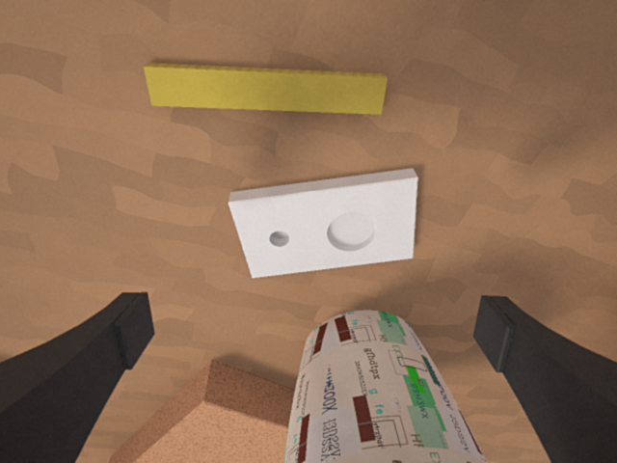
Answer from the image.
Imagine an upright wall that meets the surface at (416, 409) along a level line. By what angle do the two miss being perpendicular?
83°

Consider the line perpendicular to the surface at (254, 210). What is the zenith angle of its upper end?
0°

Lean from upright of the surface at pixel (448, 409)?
9°

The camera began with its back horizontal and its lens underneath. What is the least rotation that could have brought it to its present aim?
38°

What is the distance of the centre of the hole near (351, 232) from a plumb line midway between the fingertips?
0.02 meters

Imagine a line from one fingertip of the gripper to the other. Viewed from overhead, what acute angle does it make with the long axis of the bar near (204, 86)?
2°

